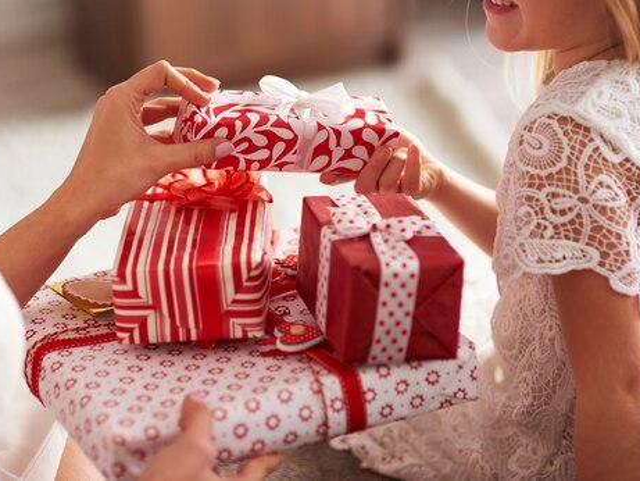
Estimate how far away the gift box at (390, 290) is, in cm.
106.8
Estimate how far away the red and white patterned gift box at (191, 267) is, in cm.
112.1
